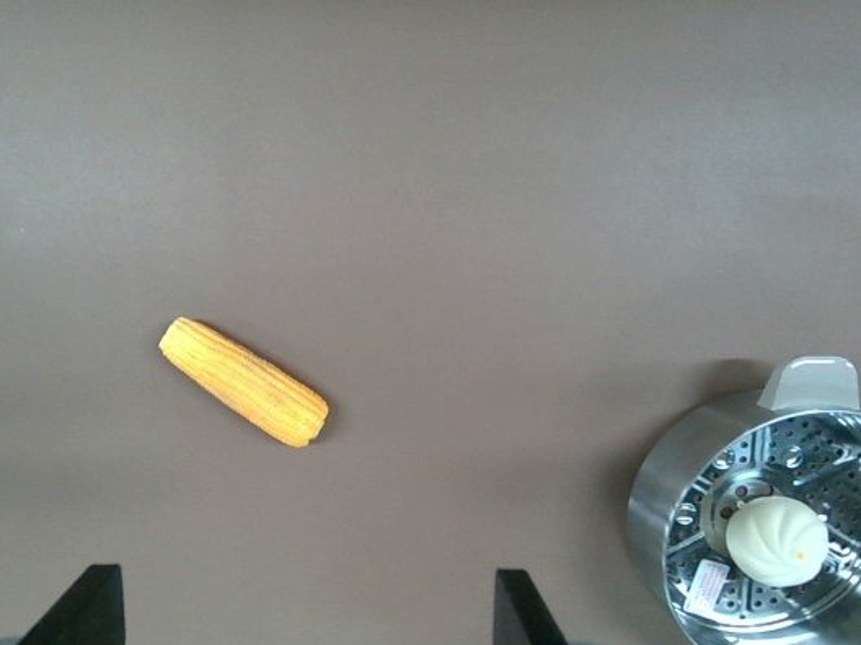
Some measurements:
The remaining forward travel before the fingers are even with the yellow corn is 14.5 inches.
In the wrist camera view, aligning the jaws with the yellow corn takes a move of 3.8 inches left and 0.3 inches up.
